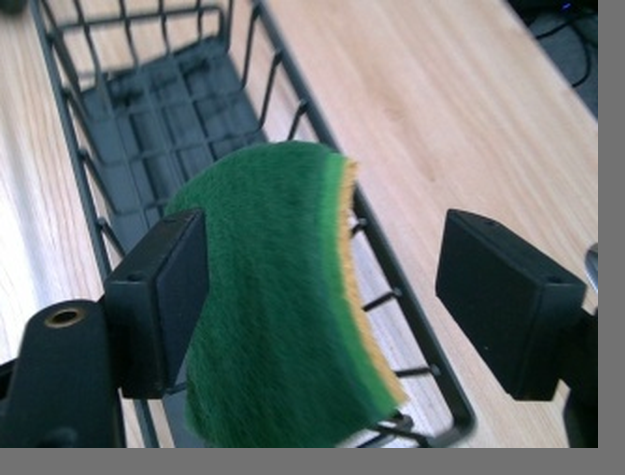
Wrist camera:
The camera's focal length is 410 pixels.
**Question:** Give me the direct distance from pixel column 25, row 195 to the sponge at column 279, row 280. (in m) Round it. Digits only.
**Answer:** 0.18

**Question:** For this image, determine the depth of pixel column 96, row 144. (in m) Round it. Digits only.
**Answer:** 0.23

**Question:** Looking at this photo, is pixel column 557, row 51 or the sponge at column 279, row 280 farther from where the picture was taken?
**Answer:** pixel column 557, row 51

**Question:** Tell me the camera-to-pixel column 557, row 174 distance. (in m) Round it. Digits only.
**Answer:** 0.31

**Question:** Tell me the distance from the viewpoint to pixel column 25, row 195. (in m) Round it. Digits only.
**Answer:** 0.22

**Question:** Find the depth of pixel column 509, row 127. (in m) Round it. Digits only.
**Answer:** 0.32

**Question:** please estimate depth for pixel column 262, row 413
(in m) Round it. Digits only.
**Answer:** 0.12

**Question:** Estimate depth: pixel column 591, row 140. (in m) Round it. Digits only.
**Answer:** 0.33

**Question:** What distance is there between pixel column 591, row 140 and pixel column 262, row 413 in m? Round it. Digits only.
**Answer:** 0.35

